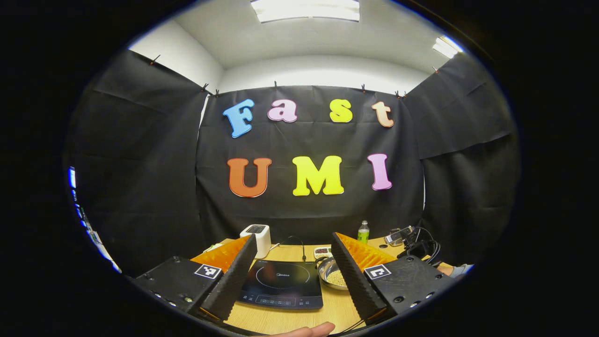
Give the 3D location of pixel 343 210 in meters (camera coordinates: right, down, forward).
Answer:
(0.296, 0.289, 0.902)

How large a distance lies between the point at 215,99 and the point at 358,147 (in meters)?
1.290

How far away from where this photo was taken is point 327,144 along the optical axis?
993 millimetres

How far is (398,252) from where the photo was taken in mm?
497

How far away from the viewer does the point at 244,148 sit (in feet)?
3.273

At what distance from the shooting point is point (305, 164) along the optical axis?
0.977 metres

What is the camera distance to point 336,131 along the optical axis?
1000 millimetres

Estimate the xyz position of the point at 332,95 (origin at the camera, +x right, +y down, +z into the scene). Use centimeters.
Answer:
(28.2, -69.3, 105.0)

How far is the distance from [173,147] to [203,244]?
78.3cm

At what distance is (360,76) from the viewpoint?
1.138 metres

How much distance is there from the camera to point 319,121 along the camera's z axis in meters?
1.017

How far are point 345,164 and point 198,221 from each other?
43.87 inches

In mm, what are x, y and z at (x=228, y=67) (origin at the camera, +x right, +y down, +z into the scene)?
(-934, -1584, 1386)

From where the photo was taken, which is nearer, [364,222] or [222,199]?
[364,222]

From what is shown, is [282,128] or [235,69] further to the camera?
[235,69]

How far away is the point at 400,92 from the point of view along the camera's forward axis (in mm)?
1055

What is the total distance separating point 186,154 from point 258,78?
1138 millimetres

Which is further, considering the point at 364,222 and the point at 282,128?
the point at 282,128

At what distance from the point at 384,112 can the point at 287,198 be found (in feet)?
3.501

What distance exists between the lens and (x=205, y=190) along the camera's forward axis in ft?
2.924

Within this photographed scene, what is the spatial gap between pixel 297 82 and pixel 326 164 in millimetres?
939

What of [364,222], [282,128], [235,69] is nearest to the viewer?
[364,222]

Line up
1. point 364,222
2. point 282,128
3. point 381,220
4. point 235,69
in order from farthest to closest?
point 235,69 > point 282,128 > point 381,220 > point 364,222
